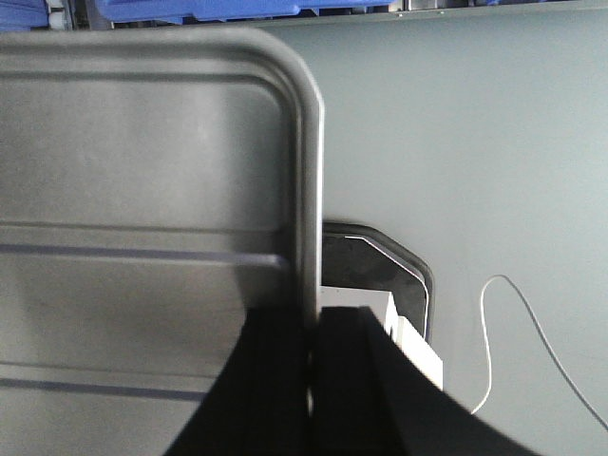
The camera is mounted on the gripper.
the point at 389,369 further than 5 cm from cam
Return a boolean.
true
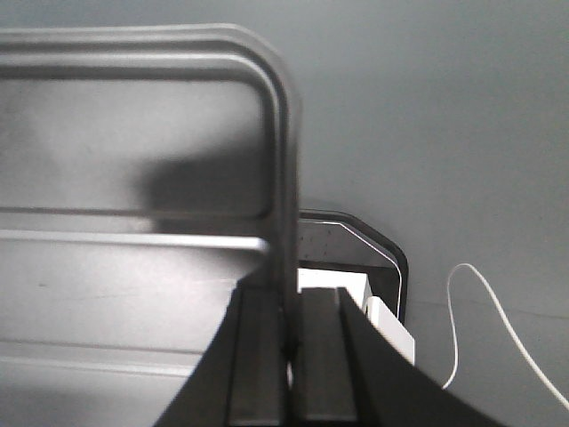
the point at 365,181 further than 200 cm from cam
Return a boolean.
false
